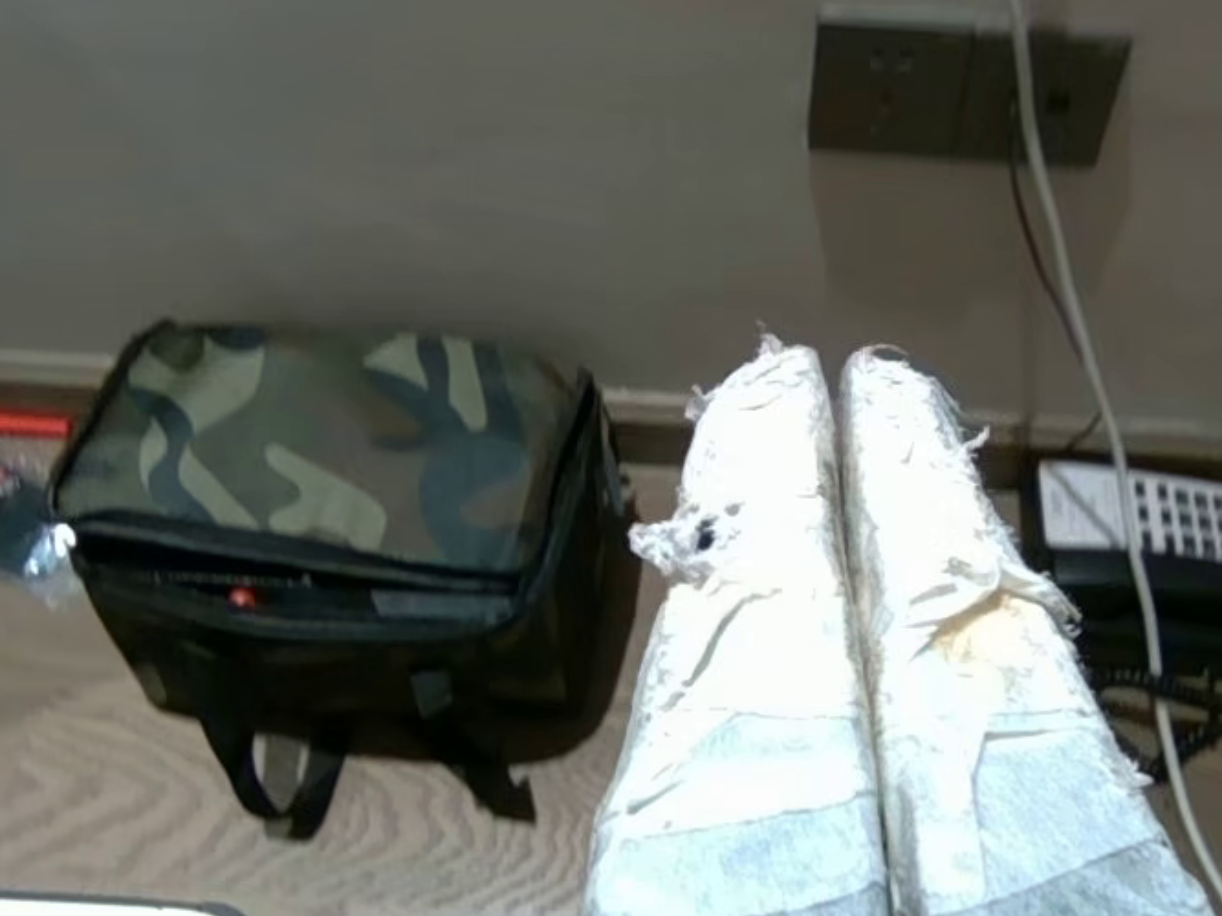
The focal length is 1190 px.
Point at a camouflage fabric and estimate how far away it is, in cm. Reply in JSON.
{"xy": [361, 440], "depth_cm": 76.5}
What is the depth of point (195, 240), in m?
0.843
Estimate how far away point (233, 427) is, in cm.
76.9
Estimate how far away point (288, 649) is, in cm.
71.8
